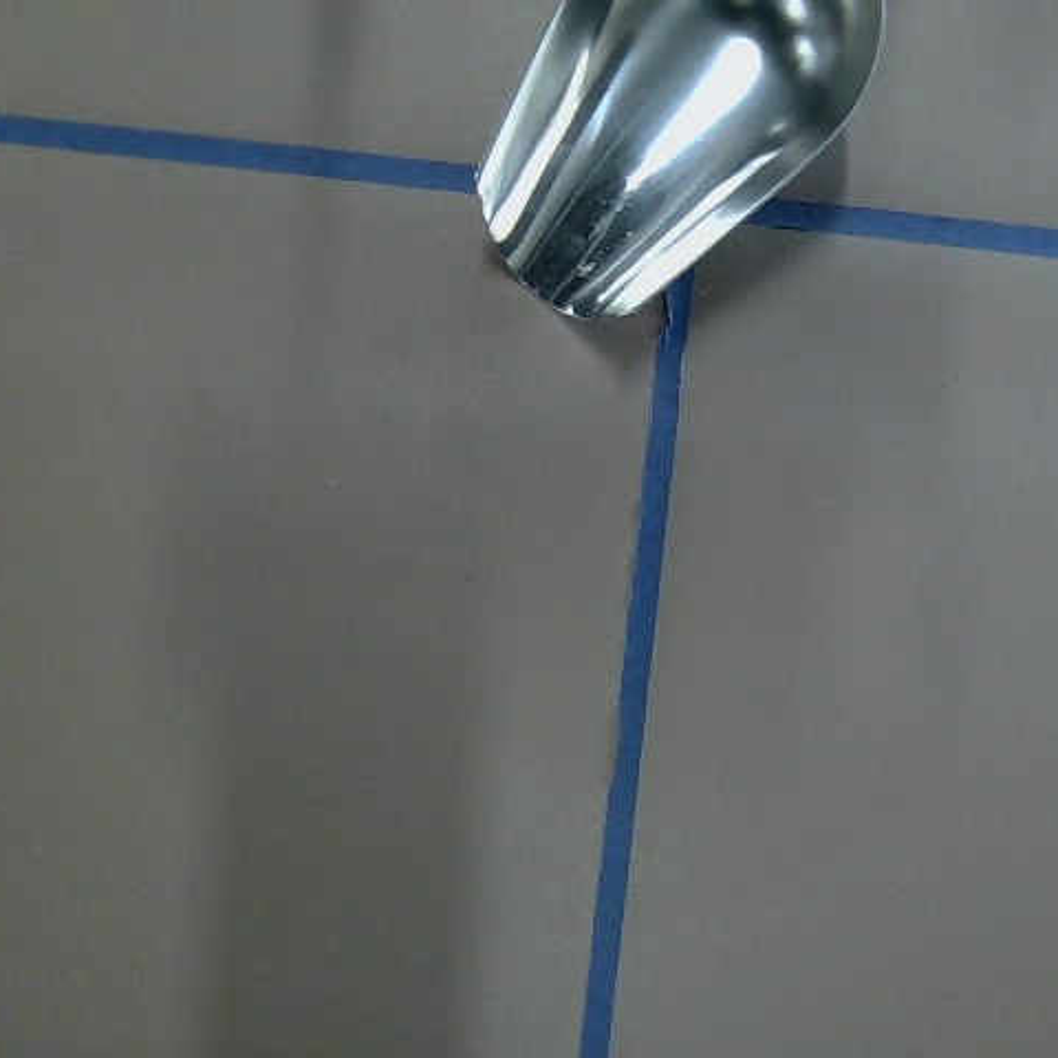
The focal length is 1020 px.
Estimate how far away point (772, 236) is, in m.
0.358
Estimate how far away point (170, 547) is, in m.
0.358
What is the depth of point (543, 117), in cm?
33.5
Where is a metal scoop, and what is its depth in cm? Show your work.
Pixel: (660, 115)
Opposite edges: (486, 158), (810, 158)
Span in the image = 810 − 486 = 324 px
Actual span ≈ 10.7 cm
Distance from the camera = focal length × actual span ÷ span in the image = 1020 × 10.7 ÷ 324 = 33.7 cm
